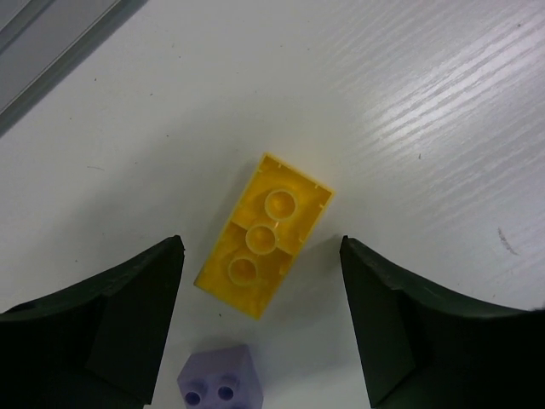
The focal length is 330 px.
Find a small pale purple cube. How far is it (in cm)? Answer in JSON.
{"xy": [220, 379], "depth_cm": 14.8}
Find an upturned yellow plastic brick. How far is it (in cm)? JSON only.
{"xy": [261, 234], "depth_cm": 13.4}
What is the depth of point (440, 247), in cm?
14.7
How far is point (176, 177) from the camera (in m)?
0.154
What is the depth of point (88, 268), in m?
0.168
